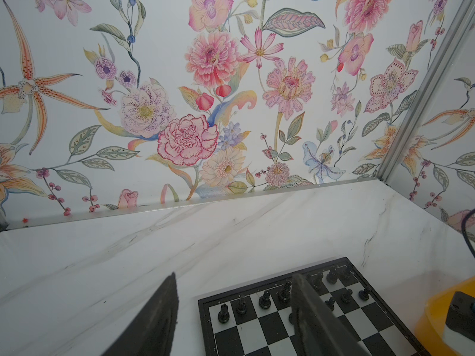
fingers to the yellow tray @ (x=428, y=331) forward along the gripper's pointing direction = 10.2 cm
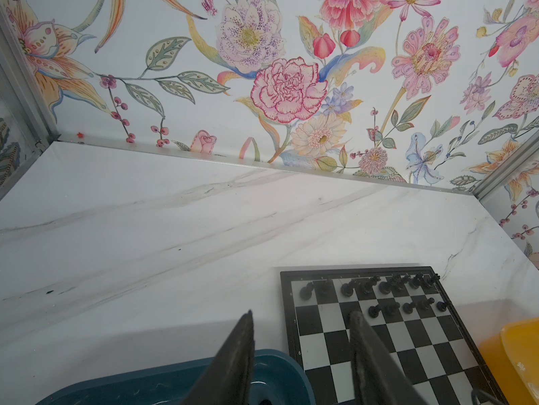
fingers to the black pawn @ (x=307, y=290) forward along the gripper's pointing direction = 18.9 cm
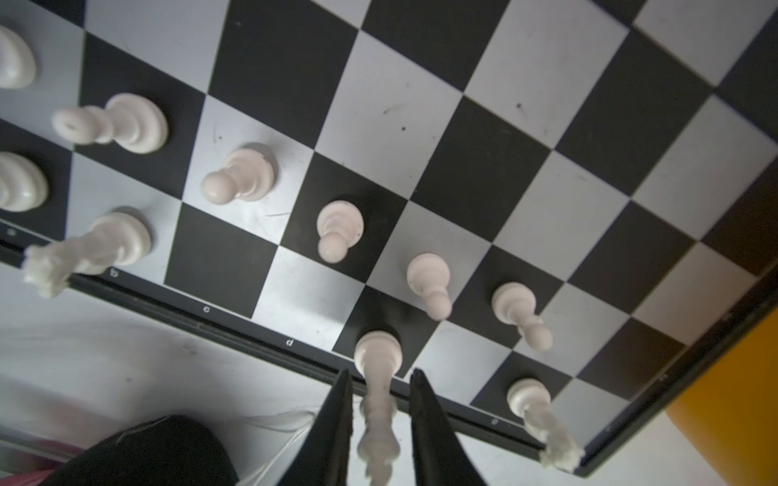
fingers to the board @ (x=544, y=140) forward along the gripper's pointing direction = 3.1 cm
